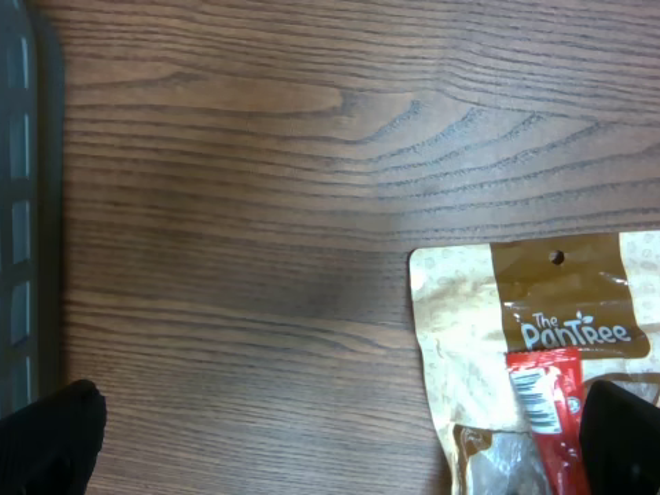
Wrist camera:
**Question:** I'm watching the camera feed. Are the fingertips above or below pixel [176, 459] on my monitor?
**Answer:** In the picture, the fingertips are above pixel [176, 459].

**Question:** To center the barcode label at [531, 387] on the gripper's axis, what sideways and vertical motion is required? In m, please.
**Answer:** The alignment correction needed for the barcode label at [531, 387] in the gripper's own frame is 0.10m right and 0.09m down.

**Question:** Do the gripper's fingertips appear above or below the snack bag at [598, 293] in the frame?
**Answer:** In the frame, the gripper's fingertips are below the snack bag at [598, 293].

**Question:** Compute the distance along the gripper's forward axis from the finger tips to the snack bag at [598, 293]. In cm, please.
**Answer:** Only counting the approach direction, the snack bag at [598, 293] is forward of the fingertip plane by 13cm.

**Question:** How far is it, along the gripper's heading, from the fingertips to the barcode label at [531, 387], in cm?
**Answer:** The gripper's remaining advance to be level with the barcode label at [531, 387] is 10cm.

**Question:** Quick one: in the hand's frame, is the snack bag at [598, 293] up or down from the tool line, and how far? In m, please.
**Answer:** The TCP, moving up or down in the end effector's frame to center on the snack bag at [598, 293], needs to go 0.05m down.

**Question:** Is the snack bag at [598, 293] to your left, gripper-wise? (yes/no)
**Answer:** No

